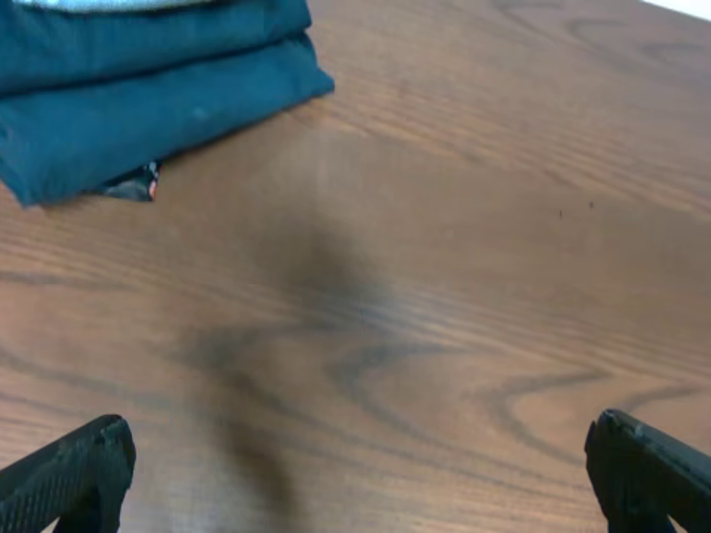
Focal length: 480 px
the dark blue garment @ (64, 138) L/R of the jaws	left
the dark blue garment @ (64, 138) along-axis offset from the fingertips	8.5 inches
